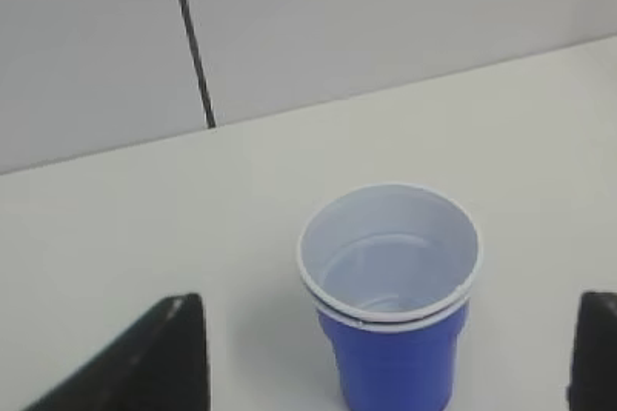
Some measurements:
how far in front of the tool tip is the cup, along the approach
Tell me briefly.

Still 17.6cm.

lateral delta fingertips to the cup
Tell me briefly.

Something like 0.3cm to the right.

